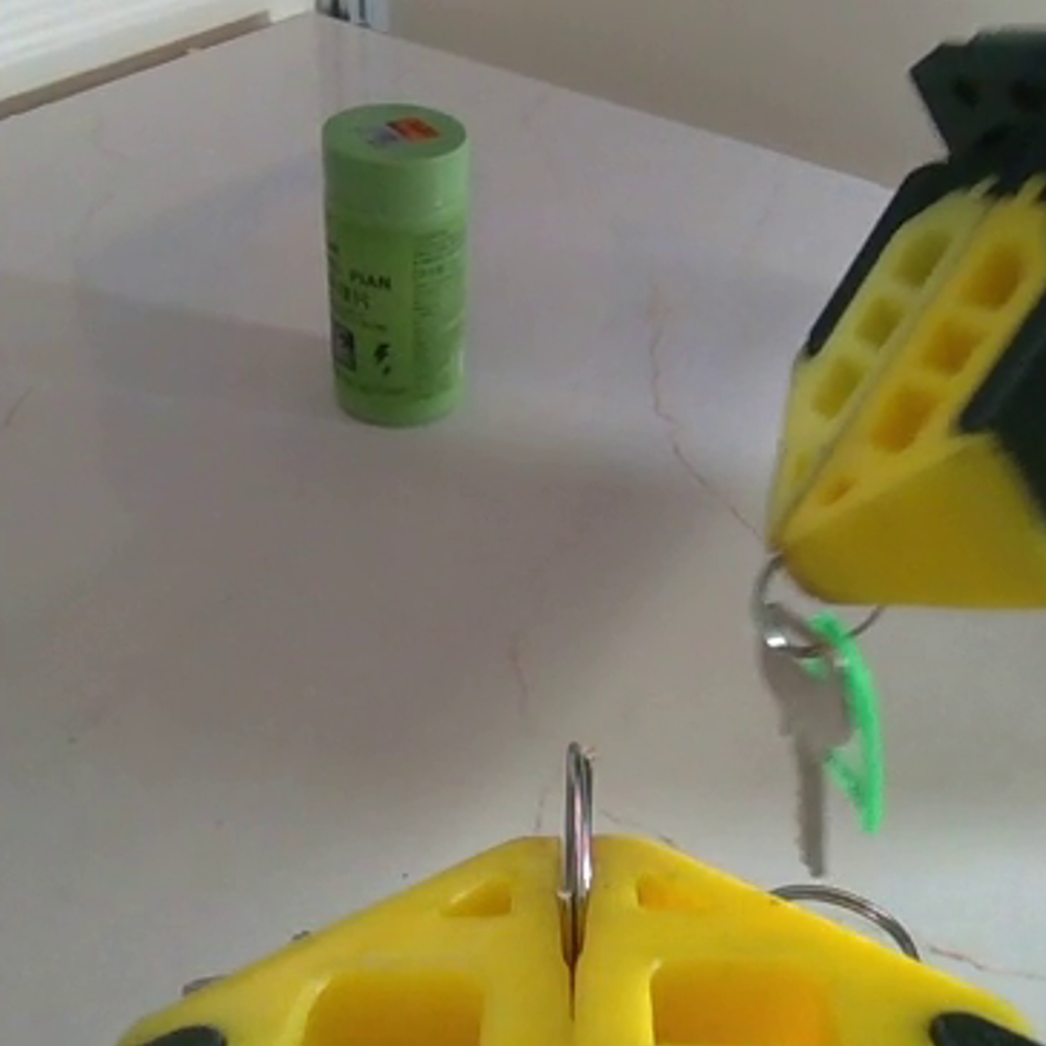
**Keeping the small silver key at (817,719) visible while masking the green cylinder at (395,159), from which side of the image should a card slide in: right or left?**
Left.

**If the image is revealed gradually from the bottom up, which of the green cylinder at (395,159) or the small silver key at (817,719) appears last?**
The green cylinder.

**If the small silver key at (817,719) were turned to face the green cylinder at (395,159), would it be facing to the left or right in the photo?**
Left.

